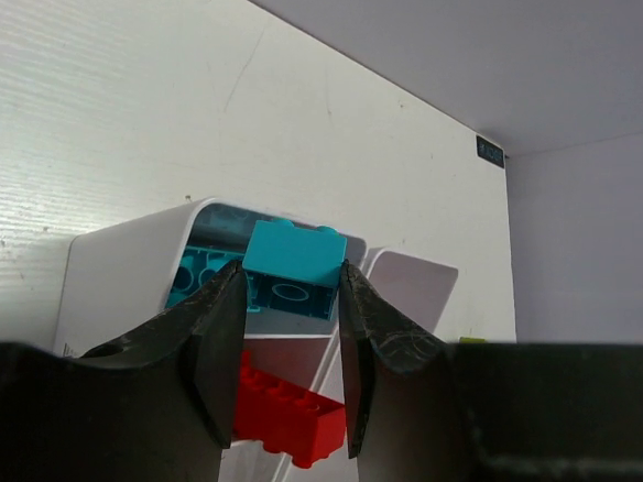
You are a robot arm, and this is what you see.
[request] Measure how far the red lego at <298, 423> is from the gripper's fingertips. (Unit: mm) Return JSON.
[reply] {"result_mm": 73}
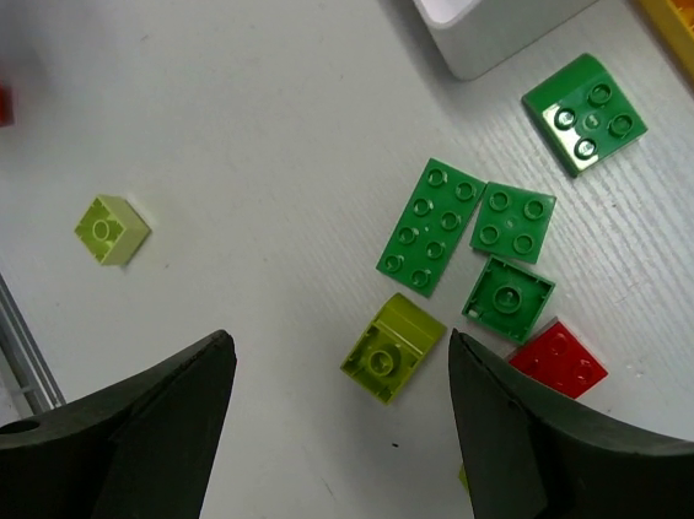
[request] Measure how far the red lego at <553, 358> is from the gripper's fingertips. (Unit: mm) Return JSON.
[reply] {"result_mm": 119}
